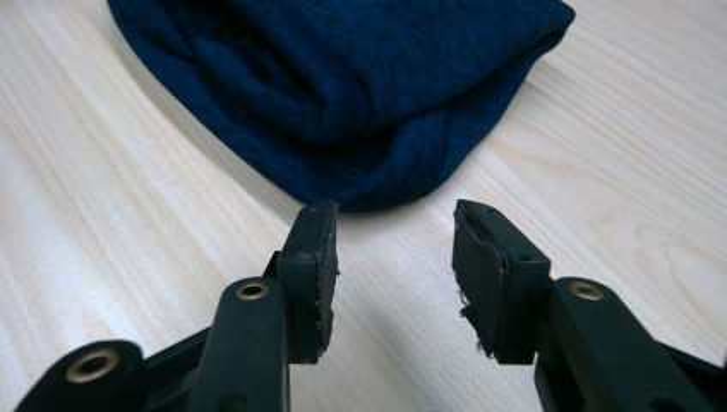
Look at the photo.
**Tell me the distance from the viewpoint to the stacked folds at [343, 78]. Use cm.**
14.2 cm

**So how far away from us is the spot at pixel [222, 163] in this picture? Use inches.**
6.5 in

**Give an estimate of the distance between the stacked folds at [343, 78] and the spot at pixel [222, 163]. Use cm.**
6.7 cm

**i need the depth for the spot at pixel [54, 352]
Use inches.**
4.9 in

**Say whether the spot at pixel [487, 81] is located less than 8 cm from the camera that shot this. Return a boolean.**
false

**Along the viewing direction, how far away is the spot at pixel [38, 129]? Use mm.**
166 mm

